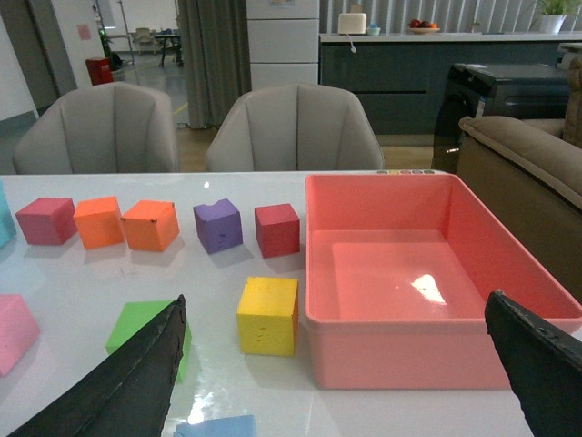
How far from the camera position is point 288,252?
572mm

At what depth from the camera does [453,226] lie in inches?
22.71

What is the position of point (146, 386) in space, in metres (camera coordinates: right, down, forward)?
(-0.031, 0.035, 0.078)

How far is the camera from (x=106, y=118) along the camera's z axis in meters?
1.021

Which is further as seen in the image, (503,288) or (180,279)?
(180,279)

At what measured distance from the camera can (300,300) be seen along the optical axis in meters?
0.472

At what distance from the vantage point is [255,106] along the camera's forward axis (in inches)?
39.66

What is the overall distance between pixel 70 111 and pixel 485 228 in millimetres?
1077

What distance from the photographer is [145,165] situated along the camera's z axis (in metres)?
1.019

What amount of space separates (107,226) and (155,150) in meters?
0.447

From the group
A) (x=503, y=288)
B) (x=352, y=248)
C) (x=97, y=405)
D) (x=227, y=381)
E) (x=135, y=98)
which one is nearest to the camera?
(x=97, y=405)

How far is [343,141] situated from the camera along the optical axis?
3.329 ft

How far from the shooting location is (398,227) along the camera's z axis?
2.050 ft

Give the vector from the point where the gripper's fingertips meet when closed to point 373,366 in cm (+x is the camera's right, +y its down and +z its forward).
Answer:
(6.9, 11.3, 24.1)

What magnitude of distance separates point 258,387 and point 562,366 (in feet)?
1.125

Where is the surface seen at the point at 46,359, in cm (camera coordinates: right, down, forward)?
(-27.6, 15.4, 40.5)

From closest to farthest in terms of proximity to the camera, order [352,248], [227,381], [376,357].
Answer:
[376,357] < [227,381] < [352,248]

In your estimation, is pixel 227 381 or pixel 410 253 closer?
pixel 227 381

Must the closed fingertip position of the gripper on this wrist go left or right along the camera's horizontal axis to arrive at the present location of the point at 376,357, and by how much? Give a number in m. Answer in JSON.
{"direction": "right", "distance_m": 0.071}

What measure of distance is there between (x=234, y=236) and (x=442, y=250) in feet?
1.093

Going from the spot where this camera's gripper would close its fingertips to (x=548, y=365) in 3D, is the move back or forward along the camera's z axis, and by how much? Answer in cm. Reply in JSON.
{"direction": "back", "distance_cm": 2.4}

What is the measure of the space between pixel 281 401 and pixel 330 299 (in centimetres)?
16.0

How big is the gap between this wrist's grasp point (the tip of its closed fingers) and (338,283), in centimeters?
42.3

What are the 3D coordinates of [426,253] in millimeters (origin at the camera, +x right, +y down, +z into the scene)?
(212, 48, 567)

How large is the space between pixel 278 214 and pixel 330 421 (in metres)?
0.304

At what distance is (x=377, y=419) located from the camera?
0.341 m

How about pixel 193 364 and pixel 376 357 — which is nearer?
pixel 376 357
